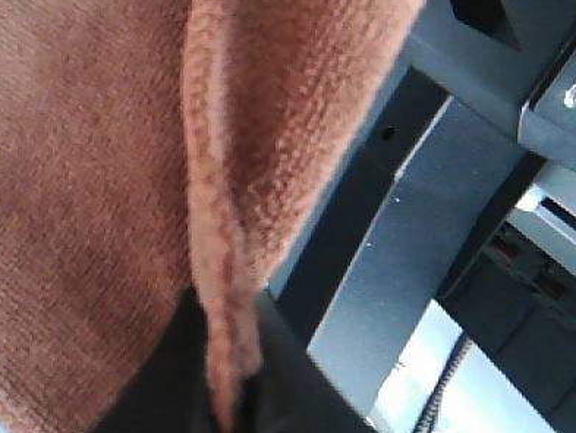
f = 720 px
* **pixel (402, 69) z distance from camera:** 0.33 meters
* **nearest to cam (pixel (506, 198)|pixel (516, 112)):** Pixel (516, 112)
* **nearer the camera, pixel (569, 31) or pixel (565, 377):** Pixel (569, 31)
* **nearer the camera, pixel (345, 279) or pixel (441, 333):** Pixel (345, 279)
